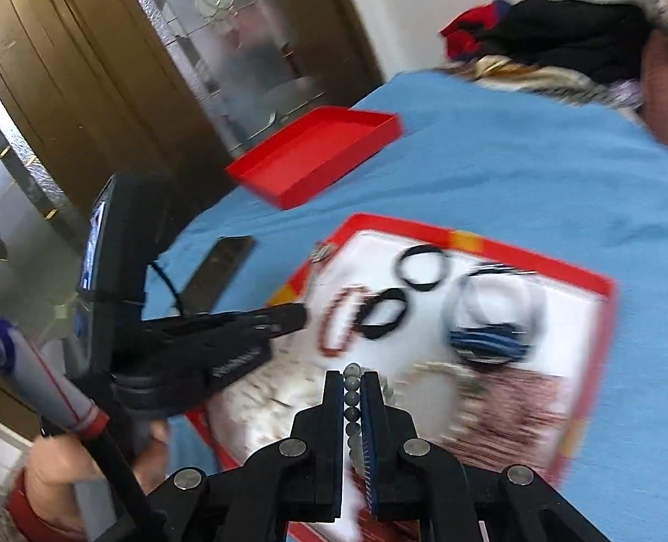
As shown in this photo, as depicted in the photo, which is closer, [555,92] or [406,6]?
[555,92]

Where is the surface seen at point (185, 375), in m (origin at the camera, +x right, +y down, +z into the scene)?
(-0.058, 0.040, 0.117)

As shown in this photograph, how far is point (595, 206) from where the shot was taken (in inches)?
10.38

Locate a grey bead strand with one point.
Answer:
(352,397)

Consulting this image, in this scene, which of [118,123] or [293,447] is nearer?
[293,447]

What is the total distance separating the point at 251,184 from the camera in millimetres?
511

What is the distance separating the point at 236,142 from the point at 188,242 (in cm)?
49.5

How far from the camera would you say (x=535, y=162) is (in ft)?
1.10

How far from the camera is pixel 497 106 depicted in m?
0.43

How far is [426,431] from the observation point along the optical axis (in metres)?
0.19

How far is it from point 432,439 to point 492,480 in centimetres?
13.9

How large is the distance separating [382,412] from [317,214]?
13.56 inches

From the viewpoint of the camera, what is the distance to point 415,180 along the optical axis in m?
0.38

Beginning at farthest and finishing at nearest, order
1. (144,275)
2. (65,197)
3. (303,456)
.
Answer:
(65,197) > (144,275) > (303,456)

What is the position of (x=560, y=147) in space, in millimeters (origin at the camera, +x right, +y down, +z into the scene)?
(286, -164, 338)

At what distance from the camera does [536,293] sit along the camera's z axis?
9.13 inches

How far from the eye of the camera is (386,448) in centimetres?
7.7

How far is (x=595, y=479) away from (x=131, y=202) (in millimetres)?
287
